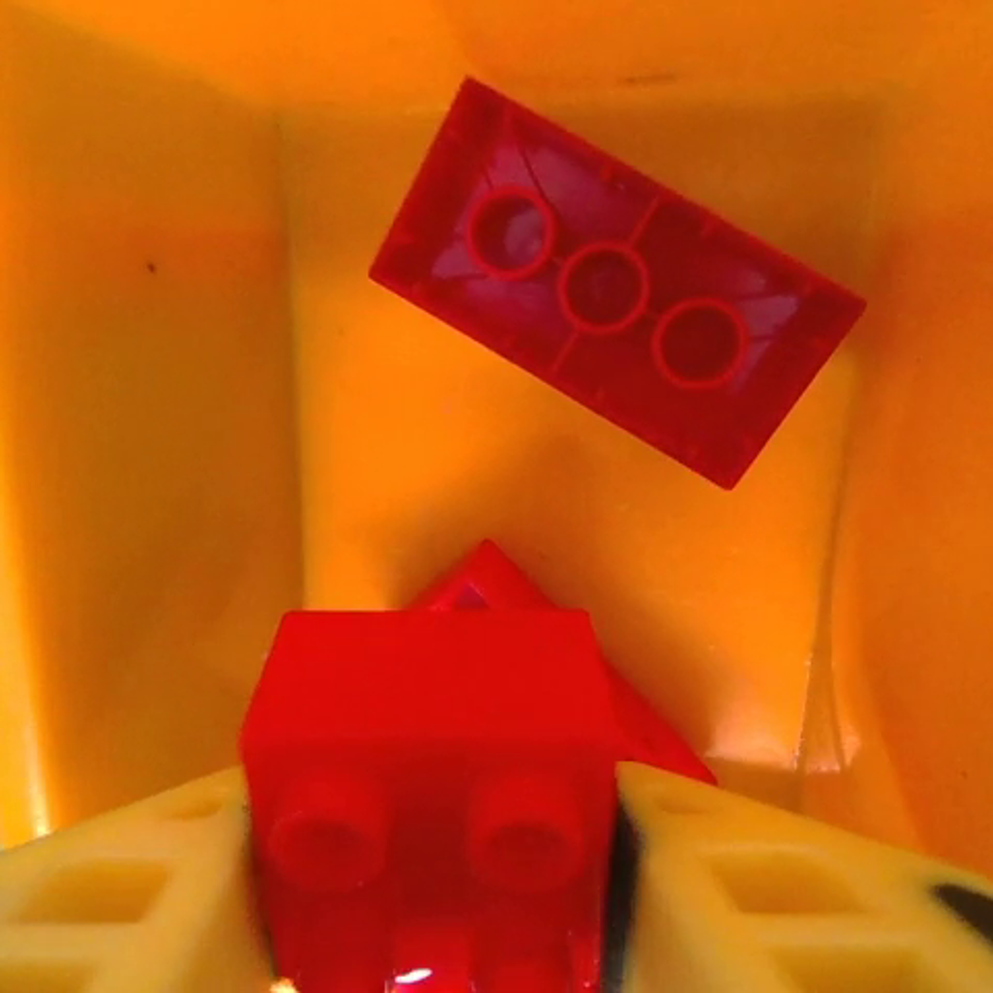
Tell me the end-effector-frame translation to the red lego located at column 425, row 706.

0.1 cm left, 2.3 cm up, 1.0 cm back

